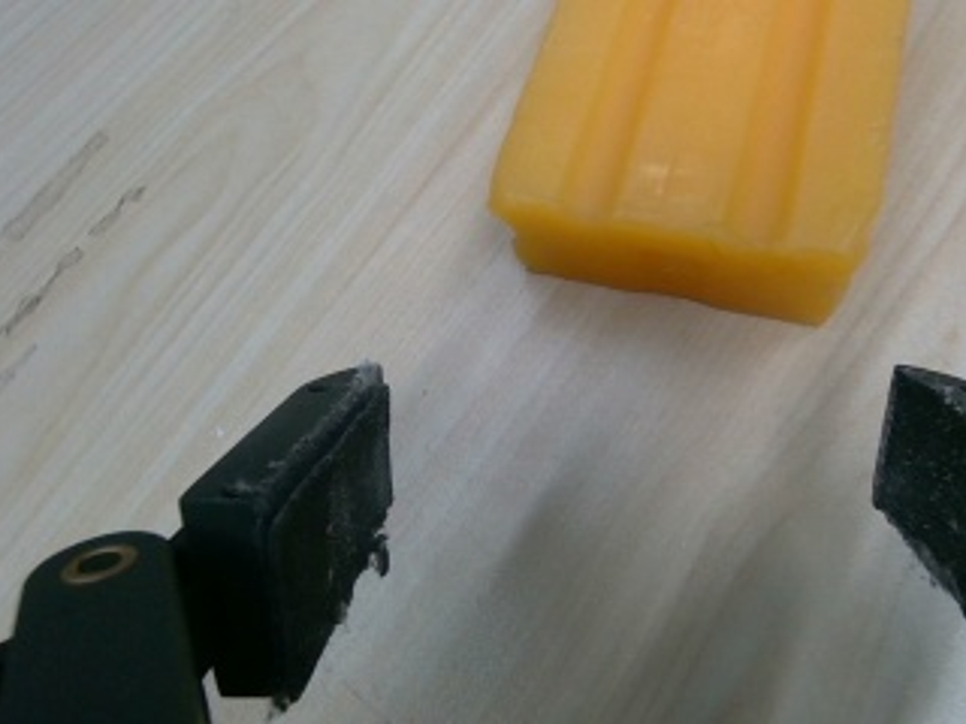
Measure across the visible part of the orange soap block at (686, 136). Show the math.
Real size ≈ 6.9 cm
Opposite edges: (518, 112), (883, 165)
Apparent size = √((883 - 518)² + (165 - 112)²) = 369 px
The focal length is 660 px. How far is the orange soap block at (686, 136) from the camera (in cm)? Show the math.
Depth = focal length · real size / apparent size = 660 · 6.9 / 369 = 12.3 cm
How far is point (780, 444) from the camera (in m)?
0.133
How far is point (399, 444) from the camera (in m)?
0.145
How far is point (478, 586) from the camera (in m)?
0.133
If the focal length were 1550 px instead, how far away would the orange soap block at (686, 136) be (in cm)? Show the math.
Depth = focal length · real size / apparent size = 1550 · 6.9 / 369 = 29.0 cm
